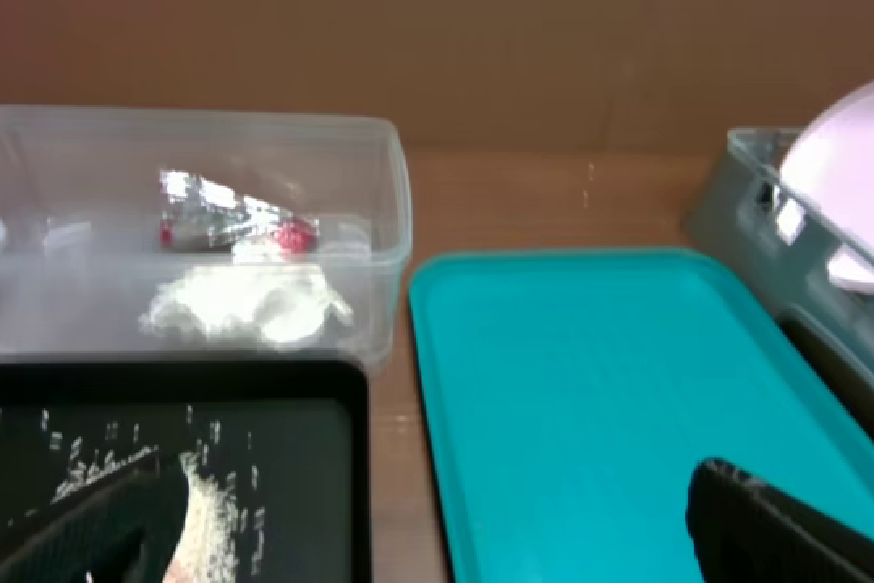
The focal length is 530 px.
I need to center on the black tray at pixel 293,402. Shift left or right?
left
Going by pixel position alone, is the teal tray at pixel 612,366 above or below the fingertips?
above
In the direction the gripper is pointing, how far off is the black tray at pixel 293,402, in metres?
0.210 metres
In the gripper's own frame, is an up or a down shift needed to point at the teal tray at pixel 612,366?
down
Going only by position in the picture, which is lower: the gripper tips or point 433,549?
point 433,549
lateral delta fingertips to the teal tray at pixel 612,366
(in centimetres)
13.2 centimetres to the right
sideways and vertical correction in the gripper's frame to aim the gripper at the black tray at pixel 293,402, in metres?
0.097 metres to the left, 0.146 metres down
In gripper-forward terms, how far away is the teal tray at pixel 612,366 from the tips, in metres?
0.266 metres
